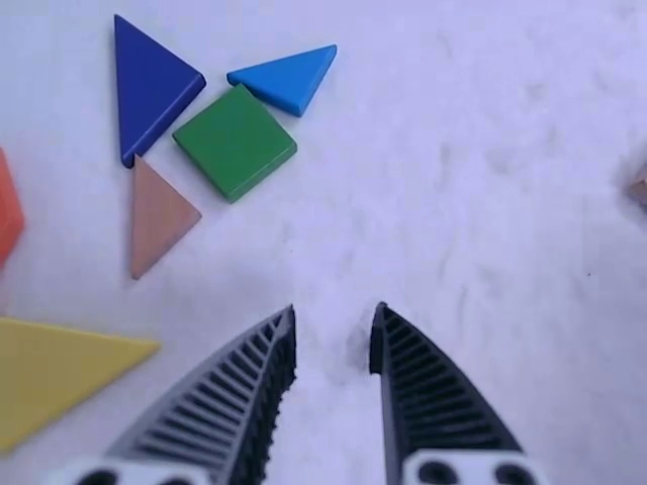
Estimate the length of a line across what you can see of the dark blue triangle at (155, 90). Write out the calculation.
True size ≈ 3.5 cm
Edges: (116, 92), (203, 88)
Size in the image = sqrt((203 - 116)^2 + (92 - 88)^2) = 87 px
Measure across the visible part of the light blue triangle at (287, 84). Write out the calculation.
True size ≈ 2.6 cm
Edges: (280, 59), (296, 116)
Size in the image = sqrt((296 - 280)^2 + (116 - 59)^2) = 59 px
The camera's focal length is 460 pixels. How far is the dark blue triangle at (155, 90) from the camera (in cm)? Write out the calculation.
Depth = focal length * true size / size in the image = 460 * 3.5 / 87 = 18.5 cm
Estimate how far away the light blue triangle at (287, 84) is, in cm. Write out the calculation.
Depth = focal length * true size / size in the image = 460 * 2.6 / 59 = 20.3 cm
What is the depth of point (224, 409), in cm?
9.3
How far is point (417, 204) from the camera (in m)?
0.19
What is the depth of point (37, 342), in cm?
16.5
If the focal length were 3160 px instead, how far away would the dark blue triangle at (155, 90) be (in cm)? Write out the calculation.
Depth = focal length * true size / size in the image = 3160 * 3.5 / 87 = 127.1 cm
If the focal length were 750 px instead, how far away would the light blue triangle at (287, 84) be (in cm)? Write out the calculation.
Depth = focal length * true size / size in the image = 750 * 2.6 / 59 = 33.1 cm
